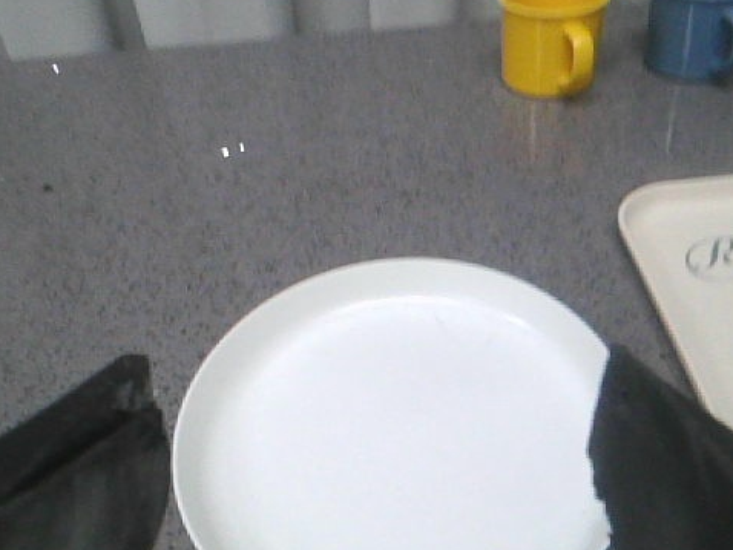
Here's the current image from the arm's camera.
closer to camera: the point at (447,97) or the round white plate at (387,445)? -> round white plate at (387,445)
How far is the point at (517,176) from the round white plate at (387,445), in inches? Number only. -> 8.2
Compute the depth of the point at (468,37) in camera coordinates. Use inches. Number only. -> 24.5
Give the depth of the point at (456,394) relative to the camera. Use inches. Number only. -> 13.5
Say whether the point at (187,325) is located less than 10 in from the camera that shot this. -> no
